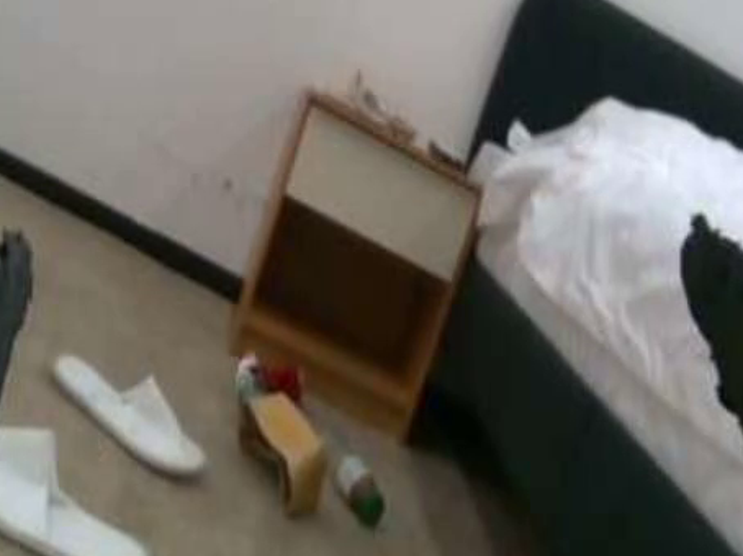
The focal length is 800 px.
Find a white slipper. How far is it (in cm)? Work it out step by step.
Position in the image: (139, 417)
Opposite edges: (78, 358), (202, 470)
Span in the image = √((202 − 78)² + (470 − 358)²) = 167 px
Real span ≈ 25.6 cm
Distance = focal length × real span / span in the image = 800 × 25.6 / 167 = 122.6 cm
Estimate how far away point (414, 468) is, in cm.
156.4
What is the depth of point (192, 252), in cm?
192.2
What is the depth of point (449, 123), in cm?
189.5
